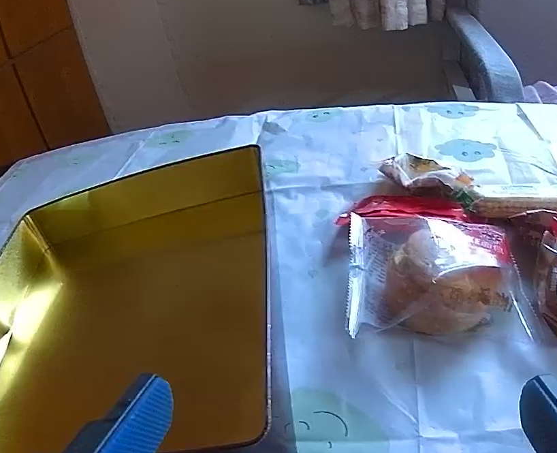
i need the depth for pixel x=465, y=289
Answer in centimeters. -> 22.8
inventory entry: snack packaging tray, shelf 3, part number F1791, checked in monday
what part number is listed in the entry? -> part number F1791
depth from camera for pixel x=329, y=105
Answer in centimeters. -> 150.6
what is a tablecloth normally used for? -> it covers a table to protect it from spills and scratches and to make it look nicer.
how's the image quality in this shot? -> it's a bit soft and grainy, though the main things are still easy to make out.
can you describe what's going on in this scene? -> an empty open container with a shiny gold inside sits on the left of a table covered with a pale patterned cloth. on the right there are several packaged snacks, including a round bun-like item in a clear wrapper. two gripper fingertips show at the bottom edge, and there's a chair-like armrest and some curtain in the background.
So how far away from us is the open tin located at x=111, y=310 in this picture? Answer in centimeters. -> 33.3
